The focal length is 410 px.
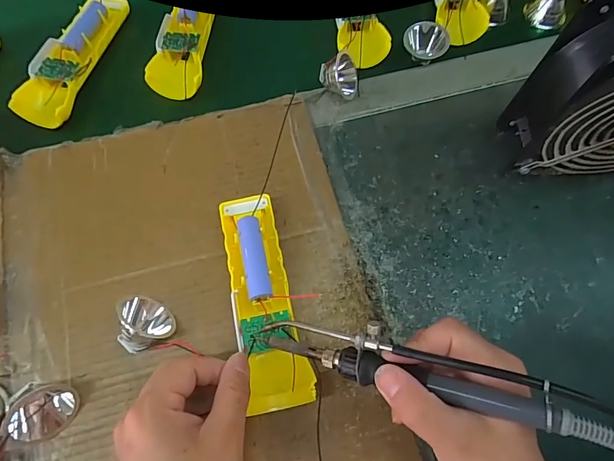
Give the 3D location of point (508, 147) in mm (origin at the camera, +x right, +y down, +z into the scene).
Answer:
(178, -73, 359)

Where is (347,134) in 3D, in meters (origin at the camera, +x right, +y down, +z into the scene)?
(0.037, -0.086, 0.368)

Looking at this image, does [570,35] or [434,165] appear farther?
[434,165]

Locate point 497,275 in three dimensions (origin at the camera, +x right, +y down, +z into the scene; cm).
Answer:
(15.5, 3.6, 33.1)

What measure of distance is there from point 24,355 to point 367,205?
0.287m

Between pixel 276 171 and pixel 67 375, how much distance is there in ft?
0.730

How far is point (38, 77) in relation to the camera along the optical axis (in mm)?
364

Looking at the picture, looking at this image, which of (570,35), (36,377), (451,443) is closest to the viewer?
(451,443)

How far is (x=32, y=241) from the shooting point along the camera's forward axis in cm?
32.8

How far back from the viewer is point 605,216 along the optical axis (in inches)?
13.39

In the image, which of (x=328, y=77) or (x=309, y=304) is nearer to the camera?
(x=309, y=304)

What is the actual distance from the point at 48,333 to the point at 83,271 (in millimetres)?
51

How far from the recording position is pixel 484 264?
0.334m

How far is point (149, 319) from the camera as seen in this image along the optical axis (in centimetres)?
29.9

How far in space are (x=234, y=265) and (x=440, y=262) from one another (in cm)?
16.6

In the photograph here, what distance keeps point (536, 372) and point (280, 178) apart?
0.253 meters

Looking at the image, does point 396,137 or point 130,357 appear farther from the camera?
point 396,137

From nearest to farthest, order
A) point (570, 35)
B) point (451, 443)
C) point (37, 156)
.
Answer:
point (451, 443) → point (570, 35) → point (37, 156)

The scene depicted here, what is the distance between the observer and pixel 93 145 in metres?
0.357

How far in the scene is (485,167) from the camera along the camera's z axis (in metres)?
0.356

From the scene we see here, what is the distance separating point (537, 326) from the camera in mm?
321

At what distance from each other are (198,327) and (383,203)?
0.597 feet

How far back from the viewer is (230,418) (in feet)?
0.761
